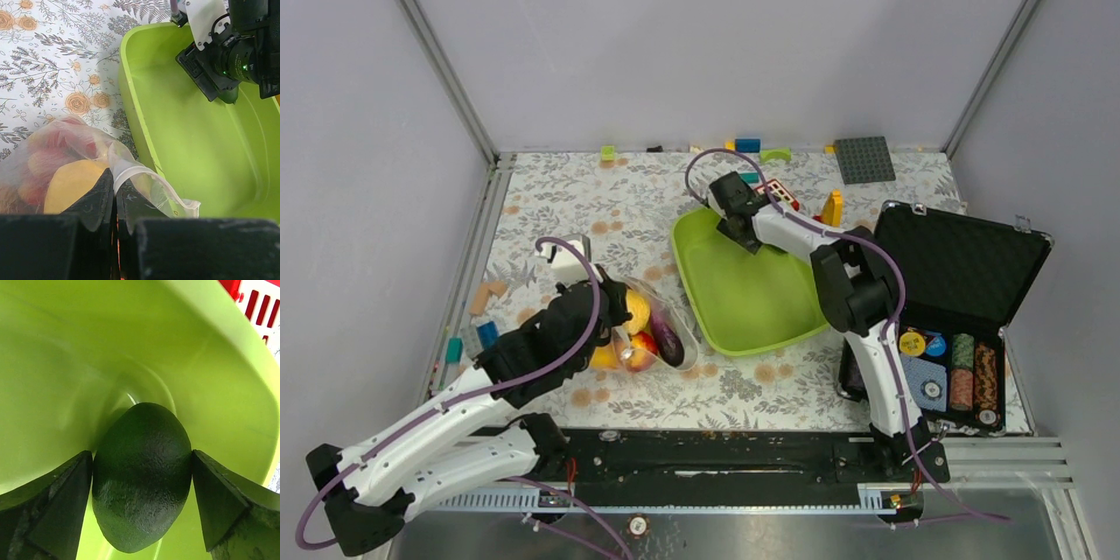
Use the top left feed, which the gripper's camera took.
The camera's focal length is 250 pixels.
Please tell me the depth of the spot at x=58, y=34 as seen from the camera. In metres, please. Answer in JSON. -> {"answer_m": 0.417}
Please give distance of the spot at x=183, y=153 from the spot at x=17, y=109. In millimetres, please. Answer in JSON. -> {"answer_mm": 278}
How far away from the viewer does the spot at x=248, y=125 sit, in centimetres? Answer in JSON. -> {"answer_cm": 50.9}
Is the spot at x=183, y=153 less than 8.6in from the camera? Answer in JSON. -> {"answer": false}
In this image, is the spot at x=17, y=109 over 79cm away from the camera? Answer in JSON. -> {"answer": false}
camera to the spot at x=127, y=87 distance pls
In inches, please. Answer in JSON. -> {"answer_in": 13.8}
